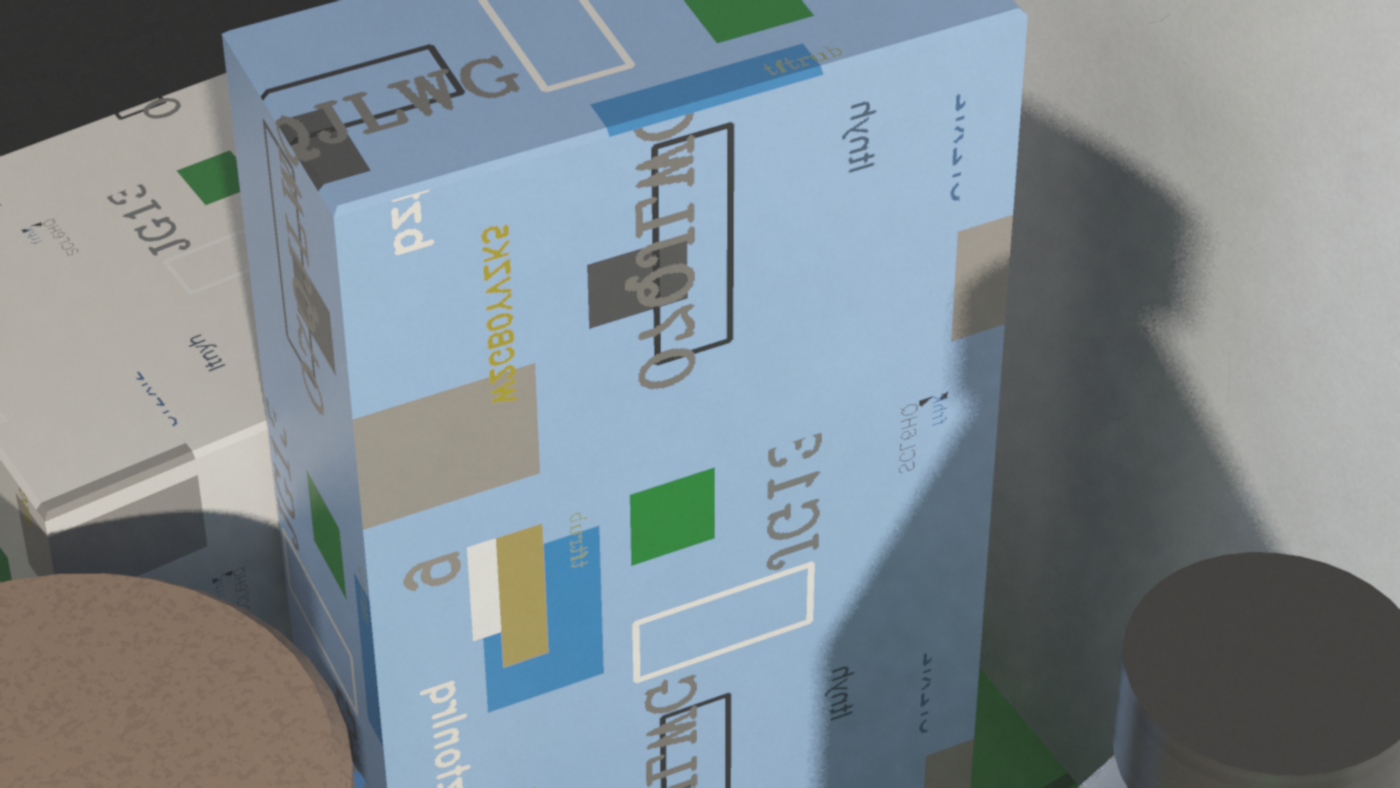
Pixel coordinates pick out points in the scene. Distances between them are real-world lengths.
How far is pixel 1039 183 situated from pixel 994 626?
0.094m

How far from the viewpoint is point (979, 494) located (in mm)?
477

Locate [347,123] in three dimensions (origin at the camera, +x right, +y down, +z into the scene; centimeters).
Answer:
(-4.0, -3.1, 40.8)

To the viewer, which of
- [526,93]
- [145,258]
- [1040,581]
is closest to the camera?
[526,93]

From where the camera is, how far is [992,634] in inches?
22.75

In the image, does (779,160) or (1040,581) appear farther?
(1040,581)

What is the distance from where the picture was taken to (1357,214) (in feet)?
1.439

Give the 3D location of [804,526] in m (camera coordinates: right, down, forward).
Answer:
(0.014, 0.017, 0.466)

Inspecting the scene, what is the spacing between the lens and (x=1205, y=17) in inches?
17.90

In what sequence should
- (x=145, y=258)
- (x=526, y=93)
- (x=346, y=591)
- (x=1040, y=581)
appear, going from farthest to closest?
(x=1040, y=581)
(x=145, y=258)
(x=346, y=591)
(x=526, y=93)

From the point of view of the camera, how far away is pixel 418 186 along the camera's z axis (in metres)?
0.401

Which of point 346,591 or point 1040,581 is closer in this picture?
point 346,591

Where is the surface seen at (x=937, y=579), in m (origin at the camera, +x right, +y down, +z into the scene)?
(0.032, 0.025, 0.485)

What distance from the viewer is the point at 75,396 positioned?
0.471 meters

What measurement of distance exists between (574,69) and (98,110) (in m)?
0.300

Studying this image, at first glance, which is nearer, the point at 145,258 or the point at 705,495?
the point at 705,495

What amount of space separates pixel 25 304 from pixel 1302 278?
6.73 inches

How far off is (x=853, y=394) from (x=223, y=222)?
99 millimetres

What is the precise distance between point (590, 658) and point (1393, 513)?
105 mm

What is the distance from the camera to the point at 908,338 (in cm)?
45.2

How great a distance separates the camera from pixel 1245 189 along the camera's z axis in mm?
460

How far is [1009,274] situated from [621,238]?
123 mm

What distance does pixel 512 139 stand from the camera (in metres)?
0.406
